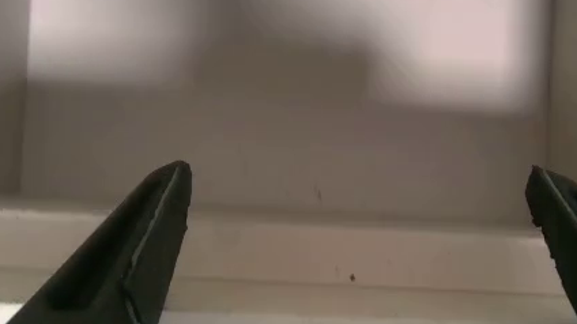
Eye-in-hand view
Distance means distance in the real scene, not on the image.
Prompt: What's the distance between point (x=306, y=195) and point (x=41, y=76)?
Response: ~19 cm

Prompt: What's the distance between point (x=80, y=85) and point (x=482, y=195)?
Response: ~28 cm

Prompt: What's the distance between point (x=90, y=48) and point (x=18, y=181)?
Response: ~10 cm

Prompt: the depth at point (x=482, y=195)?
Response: ~29 cm

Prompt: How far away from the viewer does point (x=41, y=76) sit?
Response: ~31 cm

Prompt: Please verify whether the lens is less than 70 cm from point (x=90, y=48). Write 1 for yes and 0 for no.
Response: 1

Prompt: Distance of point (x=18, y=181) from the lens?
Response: ~30 cm

